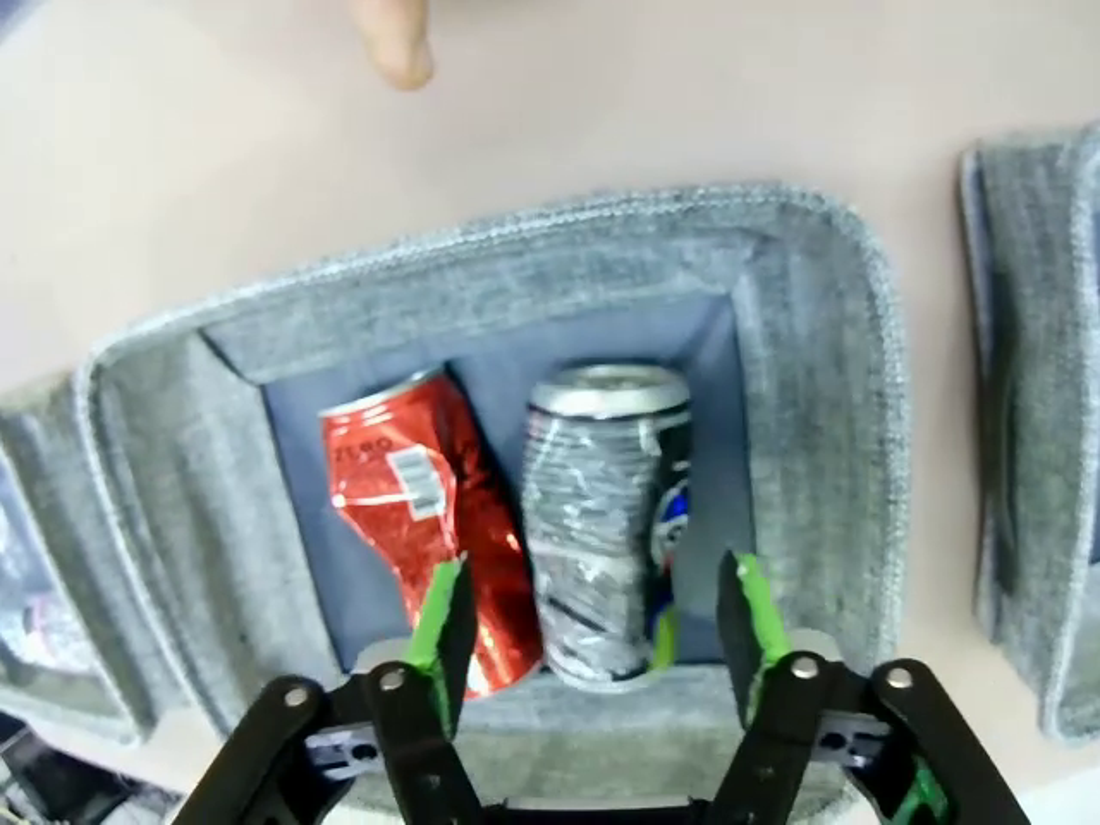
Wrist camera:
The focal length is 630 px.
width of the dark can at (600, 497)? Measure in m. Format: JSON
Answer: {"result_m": 0.051}
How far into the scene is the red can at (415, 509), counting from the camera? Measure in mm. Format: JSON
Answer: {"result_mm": 221}
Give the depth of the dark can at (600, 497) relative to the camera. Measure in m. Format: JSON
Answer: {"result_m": 0.190}
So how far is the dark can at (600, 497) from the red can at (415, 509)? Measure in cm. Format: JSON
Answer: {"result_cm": 7.1}
